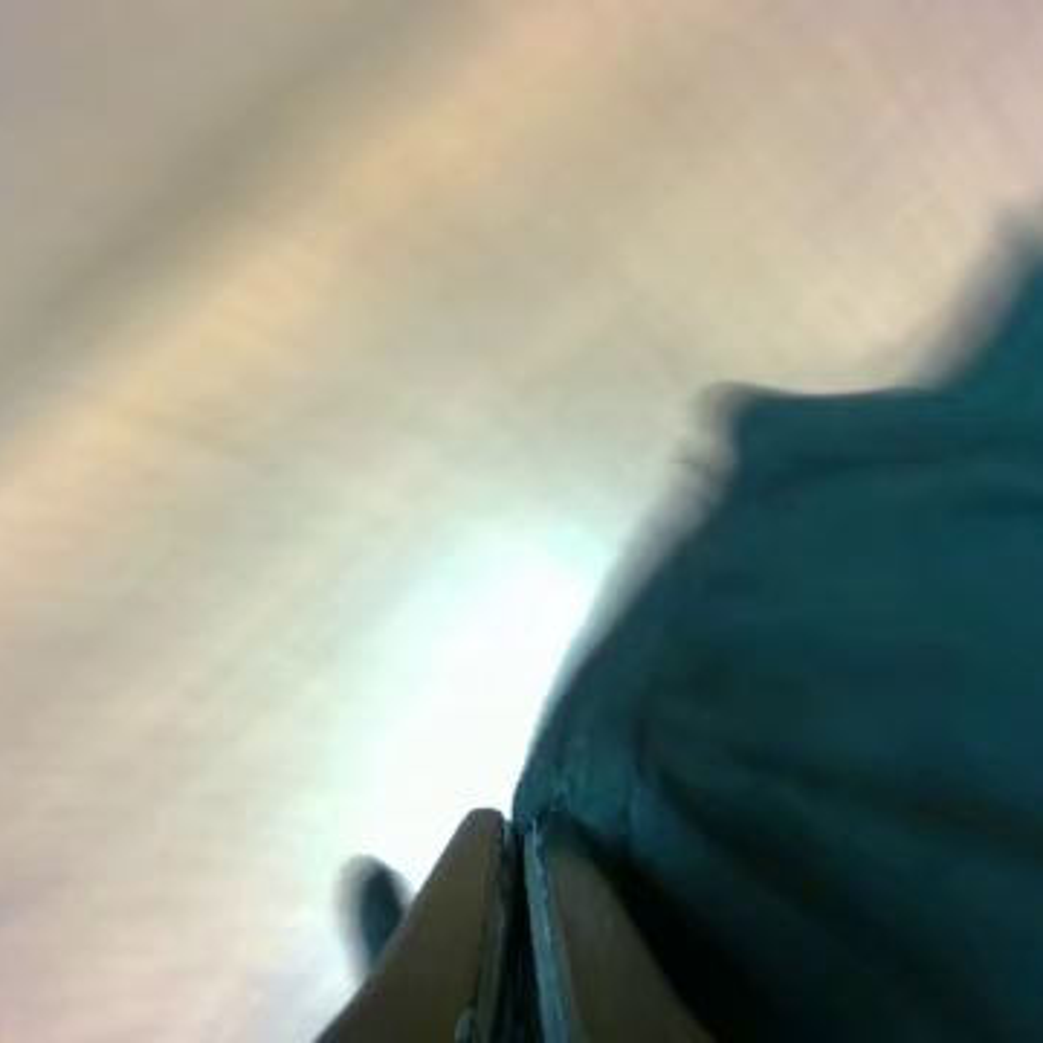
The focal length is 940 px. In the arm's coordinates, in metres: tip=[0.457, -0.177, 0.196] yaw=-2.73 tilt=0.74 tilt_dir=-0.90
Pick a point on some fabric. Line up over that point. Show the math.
Fabric: pixel (992, 757)
Spot straight below the gripper: (671, 813)
Gap right in the image ≈ 0.095 m
Gap up in the image ≈ 0.017 m
Image right, in the arm's axes = (cos(yaw), sin(yaw)) = (cos(-2.73), sin(-2.73)) = (-0.916, -0.400)
Image up, in the arm's axes = (-sin(yaw), cos(yaw)) = (0.400, -0.916)
Move = gap right × image right + gap up × image up = 0.095 × (-0.916, -0.400) + 0.017 × (0.400, -0.916) = (-0.080, -0.054) m
Target = tip + move = (0.457, -0.177) + (-0.080, -0.054) = (0.377, -0.231) m
Distance to move = √((-0.080)² + (-0.054)²) = 0.097 m
Lined up before moving (within 0.02 m)? 0.097 ≥ 0.02, so no
